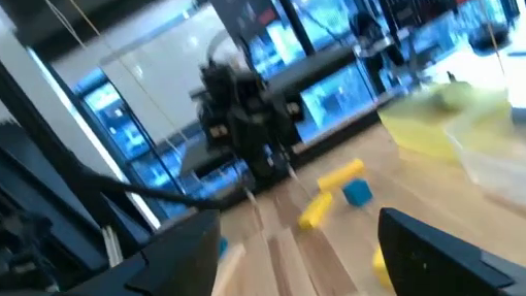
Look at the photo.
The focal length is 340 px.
The blue block at pixel <358, 193> width?
About 3.7 cm.
I want to know how far the yellow block at pixel <355, 167> is from the camera.
About 61.1 cm.
I need the actual distance from the blue block at pixel <358, 193> to the yellow block at pixel <355, 167>, not the on-screen one.
About 11.8 cm.
